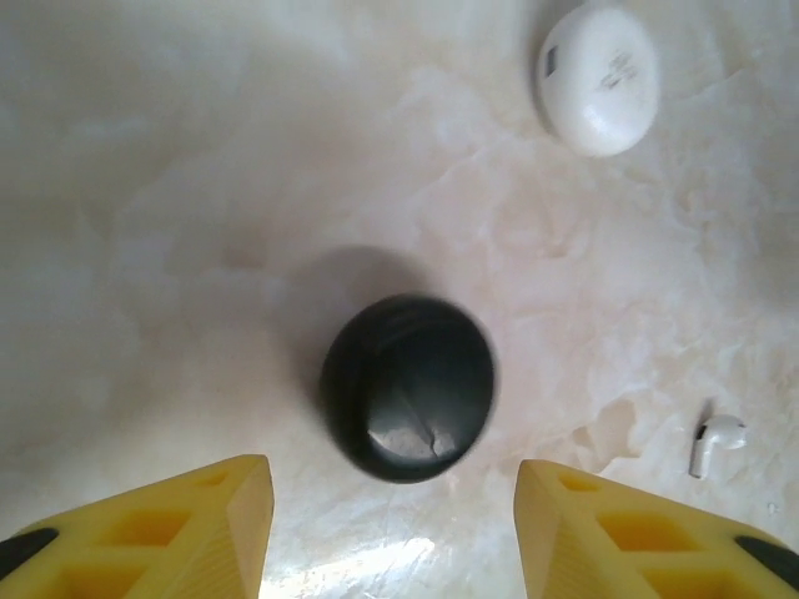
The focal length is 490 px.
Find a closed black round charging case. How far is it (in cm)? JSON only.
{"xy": [408, 388], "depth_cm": 12.0}
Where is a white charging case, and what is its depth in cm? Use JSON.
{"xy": [598, 77], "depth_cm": 15.4}
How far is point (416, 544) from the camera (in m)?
0.146
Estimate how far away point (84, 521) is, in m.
0.066
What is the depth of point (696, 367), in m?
0.225
